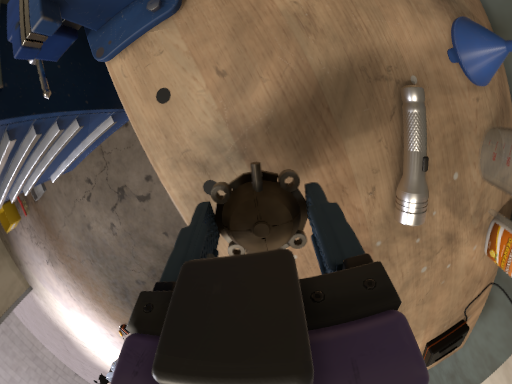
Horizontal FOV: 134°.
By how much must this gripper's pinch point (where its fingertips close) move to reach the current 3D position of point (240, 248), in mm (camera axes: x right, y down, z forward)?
(-15, 30, 3)

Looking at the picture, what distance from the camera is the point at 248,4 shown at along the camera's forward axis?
177mm

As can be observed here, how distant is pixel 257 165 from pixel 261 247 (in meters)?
0.056

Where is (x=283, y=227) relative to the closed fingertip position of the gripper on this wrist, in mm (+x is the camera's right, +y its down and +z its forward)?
(15, 11, -18)

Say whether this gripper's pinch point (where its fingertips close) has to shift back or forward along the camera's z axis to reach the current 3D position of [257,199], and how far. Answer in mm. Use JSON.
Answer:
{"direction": "back", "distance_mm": 22}

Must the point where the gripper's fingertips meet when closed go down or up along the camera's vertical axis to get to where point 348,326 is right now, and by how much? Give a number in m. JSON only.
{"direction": "down", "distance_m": 0.026}

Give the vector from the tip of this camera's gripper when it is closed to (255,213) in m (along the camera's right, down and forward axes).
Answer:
(-0.003, 0.001, -0.022)

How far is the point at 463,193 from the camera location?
0.242 m

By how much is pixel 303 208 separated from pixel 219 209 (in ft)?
0.195

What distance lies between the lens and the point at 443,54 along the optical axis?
177mm

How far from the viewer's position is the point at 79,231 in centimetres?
132.6

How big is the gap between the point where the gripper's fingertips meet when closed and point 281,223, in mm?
25

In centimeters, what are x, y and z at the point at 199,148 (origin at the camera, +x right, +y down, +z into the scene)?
(-6.2, -4.8, 23.3)

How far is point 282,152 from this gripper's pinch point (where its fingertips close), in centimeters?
9.7

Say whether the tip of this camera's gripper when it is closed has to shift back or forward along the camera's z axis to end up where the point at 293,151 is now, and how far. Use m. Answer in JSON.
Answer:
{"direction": "forward", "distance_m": 0.075}

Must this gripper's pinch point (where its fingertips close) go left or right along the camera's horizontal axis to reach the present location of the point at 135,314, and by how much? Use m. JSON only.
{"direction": "left", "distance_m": 0.048}

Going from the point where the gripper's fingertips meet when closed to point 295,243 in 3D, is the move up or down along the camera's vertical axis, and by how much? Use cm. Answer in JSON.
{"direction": "down", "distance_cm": 2.7}

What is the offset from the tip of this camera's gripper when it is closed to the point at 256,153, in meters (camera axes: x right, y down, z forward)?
(-0.002, -0.054, 0.076)

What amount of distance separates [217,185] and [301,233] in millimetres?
70

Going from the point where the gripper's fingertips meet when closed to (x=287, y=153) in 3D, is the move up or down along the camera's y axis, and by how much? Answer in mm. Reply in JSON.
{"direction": "up", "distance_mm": 54}
